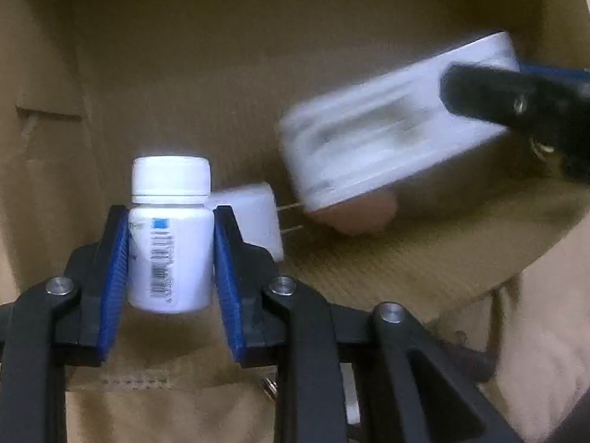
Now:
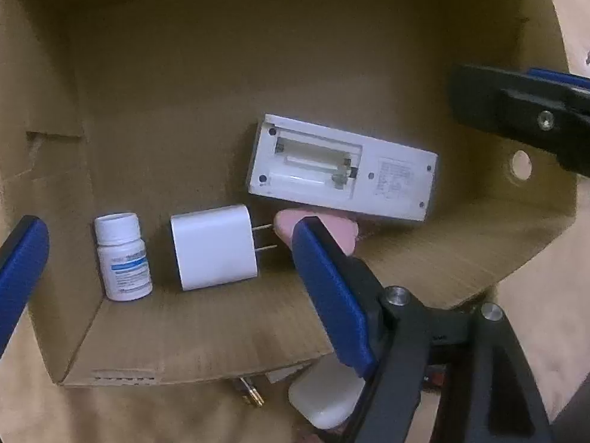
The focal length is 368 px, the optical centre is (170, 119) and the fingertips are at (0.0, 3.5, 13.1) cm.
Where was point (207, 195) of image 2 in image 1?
[221, 173]
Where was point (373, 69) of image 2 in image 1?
[392, 36]
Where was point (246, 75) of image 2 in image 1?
[260, 43]
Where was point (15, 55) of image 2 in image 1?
[4, 26]
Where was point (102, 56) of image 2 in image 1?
[104, 29]
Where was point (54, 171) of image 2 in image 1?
[53, 153]
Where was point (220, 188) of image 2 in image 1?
[234, 166]
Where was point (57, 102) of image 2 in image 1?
[54, 78]
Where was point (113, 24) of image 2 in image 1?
out of view
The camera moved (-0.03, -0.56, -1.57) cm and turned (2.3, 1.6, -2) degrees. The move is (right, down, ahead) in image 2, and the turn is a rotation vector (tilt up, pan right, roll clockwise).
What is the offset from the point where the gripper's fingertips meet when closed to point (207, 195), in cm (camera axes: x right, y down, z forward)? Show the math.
Match in image 1: (221, 173)
Lens distortion: small
With the camera's turn undone = (221, 173) rotated by (-2.3, -1.6, 2) degrees = (209, 190)
Disparity in y = 190 - 195 = -5 px, too small to triangulate
Depth ~ 20.6 cm
Right of the camera = (x - centre x) * depth / focal length = (207 - 170) * 20.6 / 368 = 2.1 cm
Down from the camera = (y - centre y) * depth / focal length = (195 - 119) * 20.6 / 368 = 4.3 cm
Offset = (right, down, depth) - fingertips = (2.1, 4.3, 20.6) - (0.0, 3.5, 13.1) = (2.1, 0.8, 7.5) cm
Would closing now pinch that exact spot? no
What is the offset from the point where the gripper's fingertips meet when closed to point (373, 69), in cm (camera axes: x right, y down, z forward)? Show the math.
Match in image 1: (392, 36)
Lens distortion: too large to triangulate
Depth ~ 20.8 cm
Right of the camera ~ 13.0 cm
Down from the camera ~ -3.2 cm
Offset = (right, down, depth) - fingertips = (13.0, -3.2, 20.8) - (0.0, 3.5, 13.1) = (13.0, -6.7, 7.7) cm
Would closing now pinch that exact spot? no
